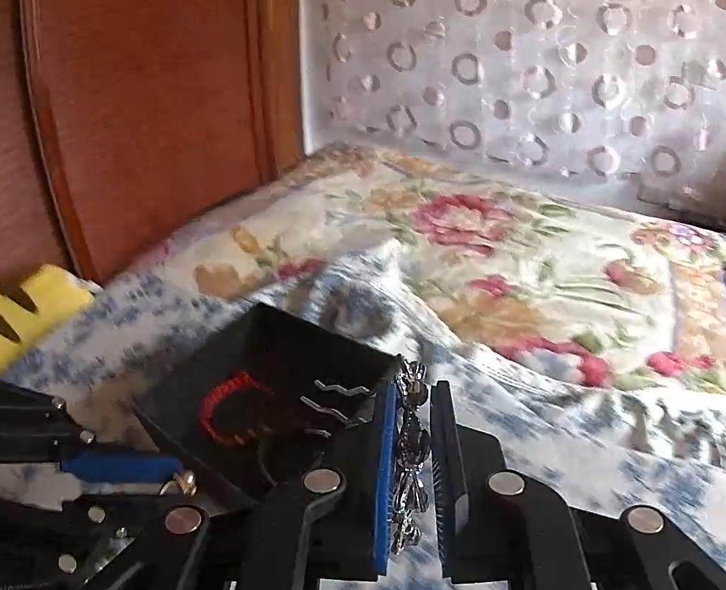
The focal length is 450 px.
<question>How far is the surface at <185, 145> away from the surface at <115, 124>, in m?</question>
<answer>0.244 metres</answer>
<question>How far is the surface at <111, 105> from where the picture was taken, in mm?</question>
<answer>852 millimetres</answer>
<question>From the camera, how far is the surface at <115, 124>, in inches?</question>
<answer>34.7 inches</answer>
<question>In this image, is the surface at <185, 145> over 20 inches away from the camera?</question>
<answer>Yes</answer>
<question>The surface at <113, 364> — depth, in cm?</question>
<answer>36.3 centimetres</answer>
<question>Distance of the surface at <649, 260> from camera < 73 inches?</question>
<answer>Yes</answer>
